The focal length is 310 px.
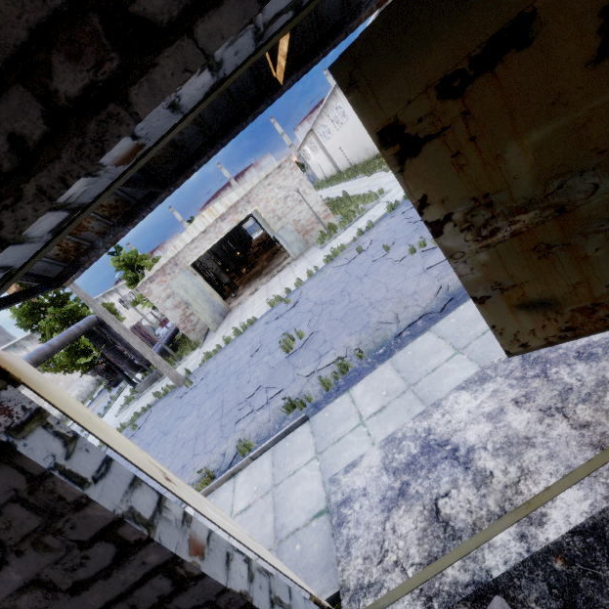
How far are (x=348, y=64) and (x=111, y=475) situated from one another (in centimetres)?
369

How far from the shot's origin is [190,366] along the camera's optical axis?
1669cm

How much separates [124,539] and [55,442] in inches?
29.5

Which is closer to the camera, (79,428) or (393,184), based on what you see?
(393,184)

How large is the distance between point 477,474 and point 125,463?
12495 mm

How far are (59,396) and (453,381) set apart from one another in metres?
4.92

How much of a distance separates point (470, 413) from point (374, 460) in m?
1.49

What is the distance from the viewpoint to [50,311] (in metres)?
17.3

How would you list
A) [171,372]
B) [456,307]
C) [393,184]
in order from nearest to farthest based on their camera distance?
[456,307] < [171,372] < [393,184]

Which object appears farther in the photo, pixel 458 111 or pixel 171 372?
pixel 171 372

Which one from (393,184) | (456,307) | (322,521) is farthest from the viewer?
(393,184)

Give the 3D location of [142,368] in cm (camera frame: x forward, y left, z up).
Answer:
(1967, 1026, -402)

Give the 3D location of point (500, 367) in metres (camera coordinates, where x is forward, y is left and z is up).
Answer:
(4.39, -2.74, -0.88)

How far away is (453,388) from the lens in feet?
15.4

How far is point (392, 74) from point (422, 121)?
470mm

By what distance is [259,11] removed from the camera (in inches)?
49.7

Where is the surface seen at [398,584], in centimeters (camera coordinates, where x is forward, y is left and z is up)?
(292, -87, -261)

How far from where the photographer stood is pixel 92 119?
4.25ft

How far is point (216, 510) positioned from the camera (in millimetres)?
3951

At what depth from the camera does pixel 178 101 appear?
1404mm

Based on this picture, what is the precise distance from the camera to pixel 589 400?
3155mm

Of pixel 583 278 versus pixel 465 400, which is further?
pixel 465 400

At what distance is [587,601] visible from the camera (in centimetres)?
215
